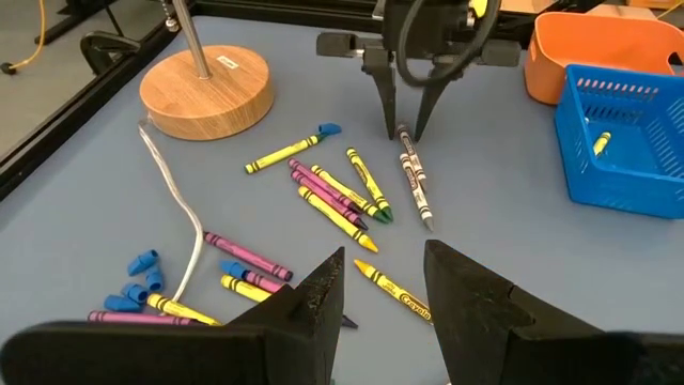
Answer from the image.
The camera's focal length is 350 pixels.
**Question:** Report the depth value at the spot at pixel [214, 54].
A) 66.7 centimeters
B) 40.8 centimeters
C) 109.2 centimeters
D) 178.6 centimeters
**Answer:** B

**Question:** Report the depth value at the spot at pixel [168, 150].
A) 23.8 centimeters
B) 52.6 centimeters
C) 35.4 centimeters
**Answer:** C

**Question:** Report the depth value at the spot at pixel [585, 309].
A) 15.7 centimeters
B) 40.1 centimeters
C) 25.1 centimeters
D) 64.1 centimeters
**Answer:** C

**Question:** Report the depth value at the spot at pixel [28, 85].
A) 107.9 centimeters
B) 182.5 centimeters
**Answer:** B

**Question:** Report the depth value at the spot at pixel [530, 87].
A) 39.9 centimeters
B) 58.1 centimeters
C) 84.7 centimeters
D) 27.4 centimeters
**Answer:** A

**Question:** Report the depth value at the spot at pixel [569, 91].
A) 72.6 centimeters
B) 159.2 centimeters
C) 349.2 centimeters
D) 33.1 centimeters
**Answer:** D

